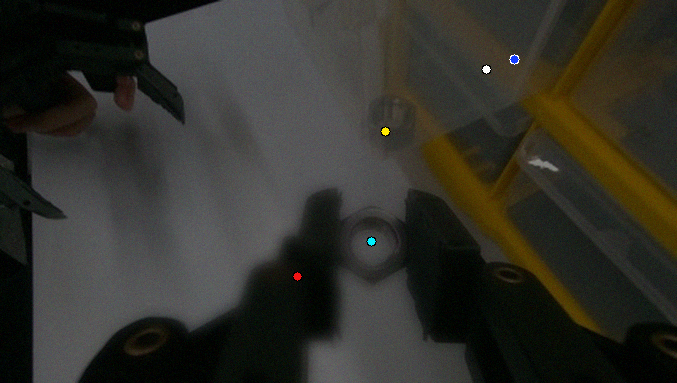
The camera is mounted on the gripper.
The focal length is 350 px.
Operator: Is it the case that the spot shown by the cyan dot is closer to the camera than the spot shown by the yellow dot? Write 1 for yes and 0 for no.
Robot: 0
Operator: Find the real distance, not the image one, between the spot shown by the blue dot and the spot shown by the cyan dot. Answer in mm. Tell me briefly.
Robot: ~158 millimeters
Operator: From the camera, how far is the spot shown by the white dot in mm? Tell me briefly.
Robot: Roughly 126 millimeters.
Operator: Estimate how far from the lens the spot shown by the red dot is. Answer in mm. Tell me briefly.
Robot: About 68 millimeters.
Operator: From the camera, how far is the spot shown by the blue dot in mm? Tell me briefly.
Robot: Depth: 128 millimeters.
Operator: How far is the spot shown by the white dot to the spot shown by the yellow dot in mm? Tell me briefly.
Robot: About 43 millimeters.
